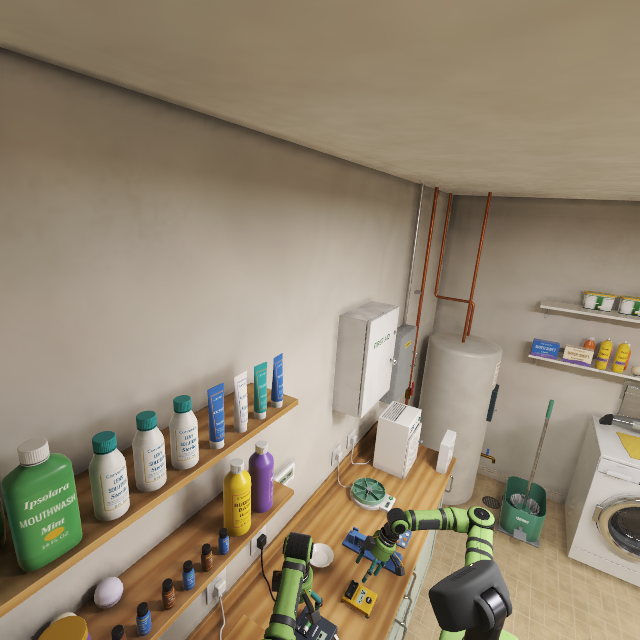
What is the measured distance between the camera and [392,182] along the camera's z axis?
183.4 centimetres

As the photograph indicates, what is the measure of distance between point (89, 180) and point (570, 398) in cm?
335.6

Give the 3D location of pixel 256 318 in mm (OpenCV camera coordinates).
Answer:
(-193, -5, 1120)

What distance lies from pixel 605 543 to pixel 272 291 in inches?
111.92

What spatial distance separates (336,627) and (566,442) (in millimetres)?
2584

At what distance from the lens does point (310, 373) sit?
1487 mm

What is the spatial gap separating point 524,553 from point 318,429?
2.057 m

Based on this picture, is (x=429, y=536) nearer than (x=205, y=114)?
No

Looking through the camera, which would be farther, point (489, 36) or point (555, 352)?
point (555, 352)

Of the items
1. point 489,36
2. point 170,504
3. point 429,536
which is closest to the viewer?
point 489,36

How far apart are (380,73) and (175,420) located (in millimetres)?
697

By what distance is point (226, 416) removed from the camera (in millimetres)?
963

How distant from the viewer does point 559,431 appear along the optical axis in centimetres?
296.5

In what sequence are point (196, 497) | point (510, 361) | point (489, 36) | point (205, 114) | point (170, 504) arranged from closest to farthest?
point (489, 36) → point (205, 114) → point (170, 504) → point (196, 497) → point (510, 361)

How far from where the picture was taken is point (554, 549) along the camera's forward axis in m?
2.628

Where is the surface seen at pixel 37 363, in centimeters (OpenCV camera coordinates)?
(-48.4, 7.5, 63.2)

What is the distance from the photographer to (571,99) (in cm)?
58.0

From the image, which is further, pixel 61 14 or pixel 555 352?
pixel 555 352

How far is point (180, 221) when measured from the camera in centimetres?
82.2

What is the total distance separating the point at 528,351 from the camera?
9.701 feet

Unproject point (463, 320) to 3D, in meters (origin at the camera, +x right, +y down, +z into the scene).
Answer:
(1.232, 0.004, 3.165)

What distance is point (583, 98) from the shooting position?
22.53 inches

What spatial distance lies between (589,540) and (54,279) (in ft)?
10.794
